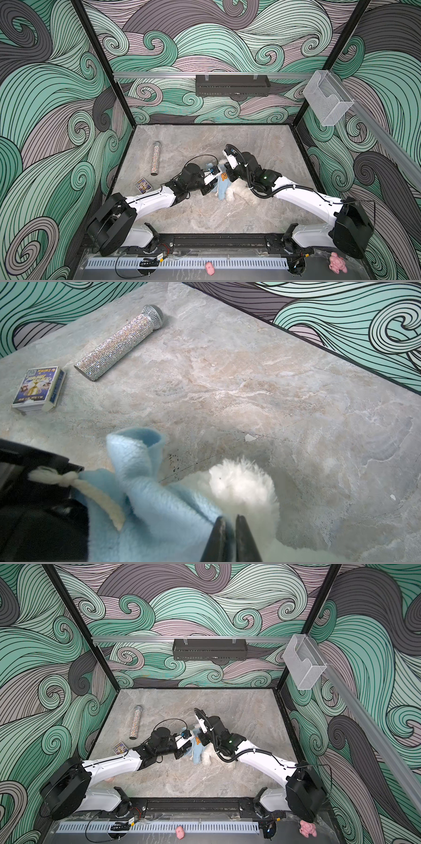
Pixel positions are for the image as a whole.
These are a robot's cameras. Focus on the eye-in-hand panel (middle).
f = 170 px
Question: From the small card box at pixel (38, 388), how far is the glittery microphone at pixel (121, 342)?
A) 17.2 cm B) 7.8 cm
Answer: A

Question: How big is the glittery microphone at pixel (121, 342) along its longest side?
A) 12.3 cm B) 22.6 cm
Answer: B

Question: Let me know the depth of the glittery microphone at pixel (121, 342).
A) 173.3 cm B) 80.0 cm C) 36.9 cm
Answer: C

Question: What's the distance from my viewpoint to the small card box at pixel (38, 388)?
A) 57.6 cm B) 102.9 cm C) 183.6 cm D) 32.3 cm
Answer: D

